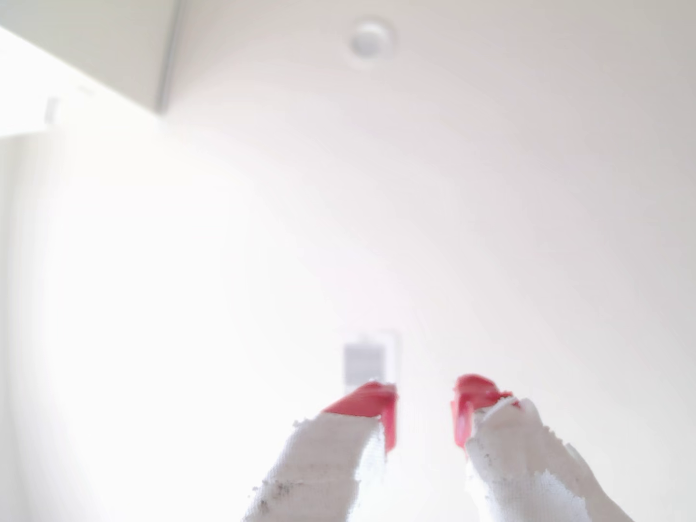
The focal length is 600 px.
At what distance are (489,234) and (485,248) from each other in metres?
0.04

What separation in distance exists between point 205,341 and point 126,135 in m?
0.80

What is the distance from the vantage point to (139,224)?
1.90m

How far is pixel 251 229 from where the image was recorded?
1.84 meters

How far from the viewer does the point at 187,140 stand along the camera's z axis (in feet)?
6.26

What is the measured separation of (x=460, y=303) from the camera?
1.71 m

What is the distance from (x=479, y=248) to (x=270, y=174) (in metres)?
0.68

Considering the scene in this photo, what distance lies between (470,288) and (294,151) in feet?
2.25

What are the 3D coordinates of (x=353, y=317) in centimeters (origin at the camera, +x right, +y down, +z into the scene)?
(1.4, 16.7, 175.5)

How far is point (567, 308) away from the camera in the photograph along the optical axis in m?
1.66

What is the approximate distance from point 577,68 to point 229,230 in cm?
123.5

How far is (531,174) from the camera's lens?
1.72 metres

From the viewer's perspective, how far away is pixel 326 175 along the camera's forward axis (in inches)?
71.59

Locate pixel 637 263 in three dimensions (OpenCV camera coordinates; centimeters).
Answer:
(87.2, 0.5, 163.9)

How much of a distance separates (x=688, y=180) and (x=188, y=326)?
1676 mm

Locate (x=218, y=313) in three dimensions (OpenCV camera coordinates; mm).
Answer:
(-408, 163, 1822)

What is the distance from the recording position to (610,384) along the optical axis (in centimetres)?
160.8

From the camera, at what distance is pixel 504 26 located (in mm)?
1784
